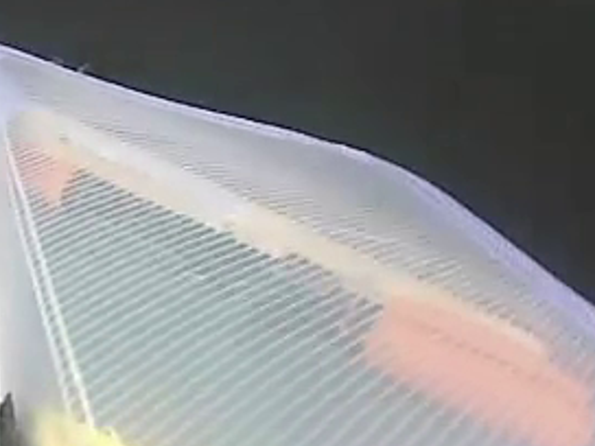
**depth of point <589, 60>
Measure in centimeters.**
33.0

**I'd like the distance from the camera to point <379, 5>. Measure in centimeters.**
30.9

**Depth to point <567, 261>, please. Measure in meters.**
0.322

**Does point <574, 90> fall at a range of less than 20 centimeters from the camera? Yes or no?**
no

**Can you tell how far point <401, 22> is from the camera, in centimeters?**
31.1

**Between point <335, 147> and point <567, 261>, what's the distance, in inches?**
3.2

